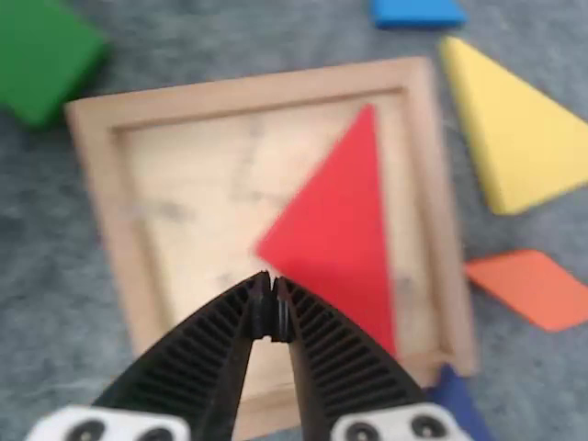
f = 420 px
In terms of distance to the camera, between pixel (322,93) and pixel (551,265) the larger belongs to pixel (551,265).
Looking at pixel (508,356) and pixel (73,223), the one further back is pixel (508,356).
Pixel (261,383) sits 16cm from the camera.
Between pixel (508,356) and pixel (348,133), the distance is 12cm.
